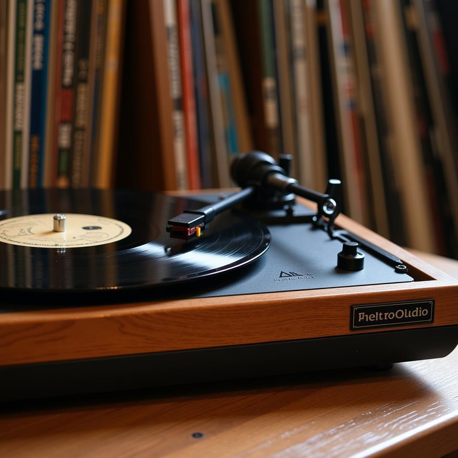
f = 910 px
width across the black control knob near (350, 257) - 1.8 cm
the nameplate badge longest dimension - 5.0 cm
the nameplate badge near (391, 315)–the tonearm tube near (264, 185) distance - 21.6 cm
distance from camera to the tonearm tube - 72.8 cm
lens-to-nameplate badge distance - 54.3 cm
